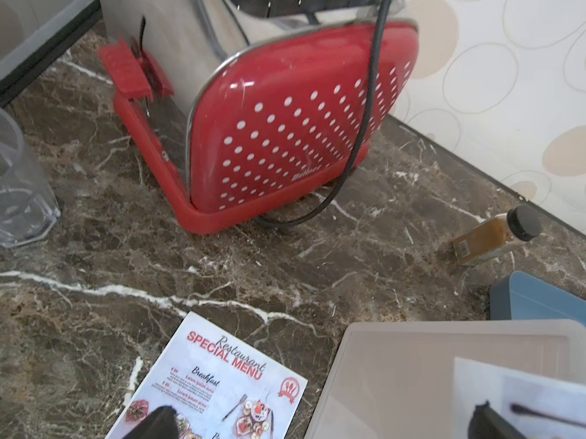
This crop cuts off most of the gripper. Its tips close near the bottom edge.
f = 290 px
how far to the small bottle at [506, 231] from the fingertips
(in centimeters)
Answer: around 37.3 cm
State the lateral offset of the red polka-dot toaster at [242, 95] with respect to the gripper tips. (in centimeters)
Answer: 5.1 cm left
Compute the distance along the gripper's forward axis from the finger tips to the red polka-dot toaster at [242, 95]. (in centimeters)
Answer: around 14.9 cm
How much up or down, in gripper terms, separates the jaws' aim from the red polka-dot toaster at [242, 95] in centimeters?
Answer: 9.0 cm up
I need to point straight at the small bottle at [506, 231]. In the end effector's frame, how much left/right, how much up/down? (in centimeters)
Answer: 23.6 cm right and 5.2 cm down
